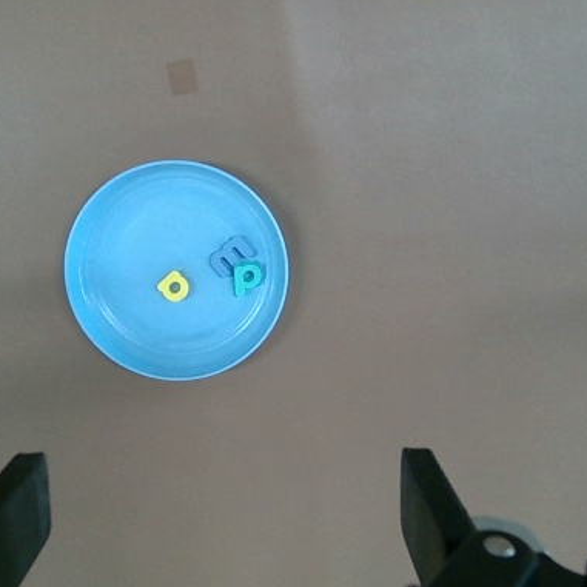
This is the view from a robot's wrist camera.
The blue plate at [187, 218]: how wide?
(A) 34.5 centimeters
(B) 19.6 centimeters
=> (B) 19.6 centimeters
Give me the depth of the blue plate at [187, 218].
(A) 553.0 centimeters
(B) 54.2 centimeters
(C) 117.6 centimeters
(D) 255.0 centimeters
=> (B) 54.2 centimeters
